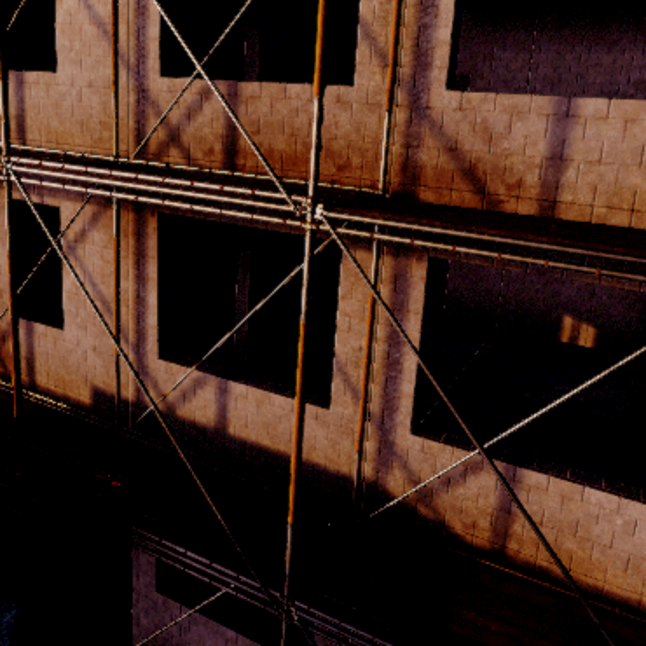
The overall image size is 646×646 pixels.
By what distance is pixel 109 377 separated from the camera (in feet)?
30.5

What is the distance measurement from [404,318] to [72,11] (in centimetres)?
640

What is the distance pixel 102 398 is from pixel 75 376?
631 mm

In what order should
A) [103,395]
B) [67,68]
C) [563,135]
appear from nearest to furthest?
[563,135]
[67,68]
[103,395]

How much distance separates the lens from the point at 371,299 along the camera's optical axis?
6373 mm

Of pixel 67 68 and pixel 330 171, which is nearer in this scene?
pixel 330 171

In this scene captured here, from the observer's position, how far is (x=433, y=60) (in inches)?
218

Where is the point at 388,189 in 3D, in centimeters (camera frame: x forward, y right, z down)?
(619, 76, -154)

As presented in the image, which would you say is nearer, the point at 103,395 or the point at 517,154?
the point at 517,154

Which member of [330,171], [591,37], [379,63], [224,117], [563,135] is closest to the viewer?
[563,135]

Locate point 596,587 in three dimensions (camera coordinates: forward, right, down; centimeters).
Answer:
(623, 300, 285)

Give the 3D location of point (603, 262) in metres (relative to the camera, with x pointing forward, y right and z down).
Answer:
(5.27, 2.80, -0.60)

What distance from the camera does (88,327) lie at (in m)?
9.26

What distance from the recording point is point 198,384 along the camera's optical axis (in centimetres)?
840

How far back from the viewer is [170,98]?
7.37 m

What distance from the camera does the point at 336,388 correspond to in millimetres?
7241

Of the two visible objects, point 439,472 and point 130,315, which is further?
point 130,315

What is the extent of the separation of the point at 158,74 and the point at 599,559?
7.94m

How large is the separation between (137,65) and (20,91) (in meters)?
2.45

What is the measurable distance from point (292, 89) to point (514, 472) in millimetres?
5115

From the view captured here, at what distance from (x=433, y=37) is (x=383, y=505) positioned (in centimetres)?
560

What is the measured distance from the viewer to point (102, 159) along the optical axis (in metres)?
7.71

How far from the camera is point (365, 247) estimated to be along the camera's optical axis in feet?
21.4
